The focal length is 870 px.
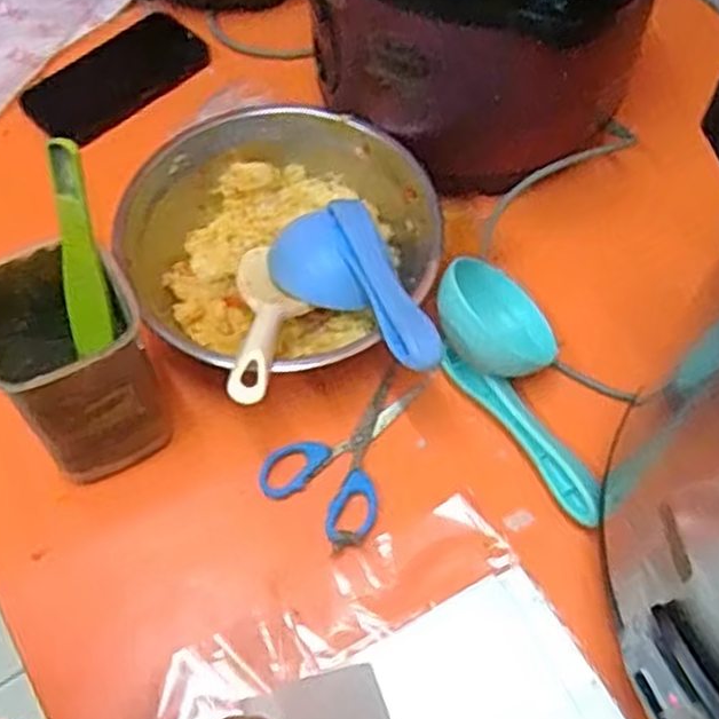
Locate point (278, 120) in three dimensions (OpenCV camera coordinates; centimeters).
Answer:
(-6.3, -18.6, 68.2)

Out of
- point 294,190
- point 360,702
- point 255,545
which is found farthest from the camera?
point 294,190

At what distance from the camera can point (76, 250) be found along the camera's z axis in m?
0.53

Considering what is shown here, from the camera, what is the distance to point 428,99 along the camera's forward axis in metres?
0.63

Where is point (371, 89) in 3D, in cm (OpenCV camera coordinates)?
(0.9, -20.1, 65.3)

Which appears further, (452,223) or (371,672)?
(452,223)

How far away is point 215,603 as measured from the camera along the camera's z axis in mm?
576

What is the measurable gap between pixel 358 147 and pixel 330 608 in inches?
13.61

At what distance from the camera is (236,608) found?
572 mm

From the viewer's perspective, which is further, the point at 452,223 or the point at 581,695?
the point at 452,223

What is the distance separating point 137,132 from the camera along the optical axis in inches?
30.27

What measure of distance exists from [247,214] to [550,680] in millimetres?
410

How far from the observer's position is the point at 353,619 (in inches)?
22.20

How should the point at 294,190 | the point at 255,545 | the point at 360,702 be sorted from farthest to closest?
the point at 294,190
the point at 255,545
the point at 360,702

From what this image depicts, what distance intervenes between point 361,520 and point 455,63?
0.32 m

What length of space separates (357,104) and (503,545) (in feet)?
1.14

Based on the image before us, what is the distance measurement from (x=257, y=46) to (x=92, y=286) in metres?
0.37

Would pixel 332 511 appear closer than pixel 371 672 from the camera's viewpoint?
No

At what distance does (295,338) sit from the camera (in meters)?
0.66

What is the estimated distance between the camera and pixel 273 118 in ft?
2.23

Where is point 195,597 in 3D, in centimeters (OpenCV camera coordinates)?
(-10.9, 15.8, 58.0)

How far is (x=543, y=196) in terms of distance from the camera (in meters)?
0.70

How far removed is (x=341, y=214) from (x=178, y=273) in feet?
0.47
